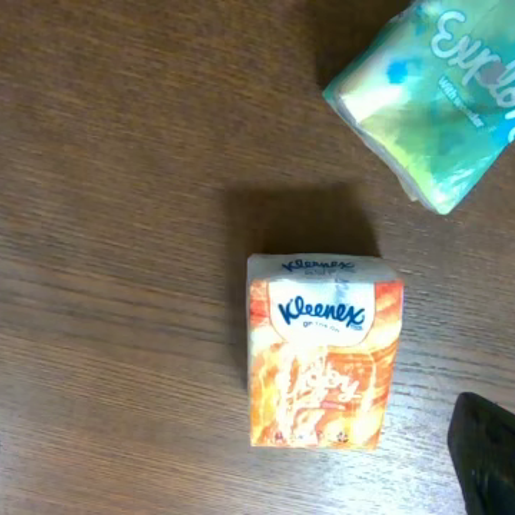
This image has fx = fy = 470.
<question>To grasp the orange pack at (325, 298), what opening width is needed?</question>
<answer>2.0 in</answer>
